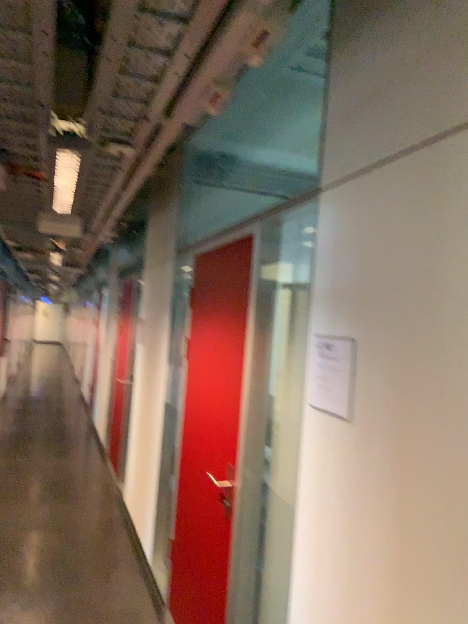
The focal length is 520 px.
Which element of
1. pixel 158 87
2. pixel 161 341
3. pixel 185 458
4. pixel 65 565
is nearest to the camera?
pixel 158 87

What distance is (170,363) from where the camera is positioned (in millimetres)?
3844

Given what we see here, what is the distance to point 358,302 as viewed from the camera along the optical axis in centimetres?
140

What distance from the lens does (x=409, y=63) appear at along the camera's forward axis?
4.18ft

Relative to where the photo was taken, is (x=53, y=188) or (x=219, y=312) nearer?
(x=53, y=188)

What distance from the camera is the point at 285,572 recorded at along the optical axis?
6.27ft

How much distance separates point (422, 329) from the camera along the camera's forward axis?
1.12 m

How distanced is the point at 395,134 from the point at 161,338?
122 inches

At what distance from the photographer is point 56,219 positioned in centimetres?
298

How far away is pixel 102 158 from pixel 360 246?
102 centimetres

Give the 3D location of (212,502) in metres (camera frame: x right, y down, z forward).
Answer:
(-0.10, 0.95, 2.50)

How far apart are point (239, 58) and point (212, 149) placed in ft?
8.59

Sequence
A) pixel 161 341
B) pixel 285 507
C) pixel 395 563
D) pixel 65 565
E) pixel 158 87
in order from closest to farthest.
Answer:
pixel 395 563, pixel 158 87, pixel 285 507, pixel 65 565, pixel 161 341

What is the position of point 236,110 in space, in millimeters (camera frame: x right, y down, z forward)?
(22, -1252, 3318)

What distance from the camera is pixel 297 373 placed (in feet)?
6.52

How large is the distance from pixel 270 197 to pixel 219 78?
3.31m

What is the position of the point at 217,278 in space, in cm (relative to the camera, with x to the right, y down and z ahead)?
(-8, -14, 268)

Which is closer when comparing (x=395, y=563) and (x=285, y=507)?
(x=395, y=563)

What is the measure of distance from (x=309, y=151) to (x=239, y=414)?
7.89 ft

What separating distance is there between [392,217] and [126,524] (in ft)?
13.1

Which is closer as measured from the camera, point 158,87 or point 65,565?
point 158,87

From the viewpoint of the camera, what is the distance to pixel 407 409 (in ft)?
3.73

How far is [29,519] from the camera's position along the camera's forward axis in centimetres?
426
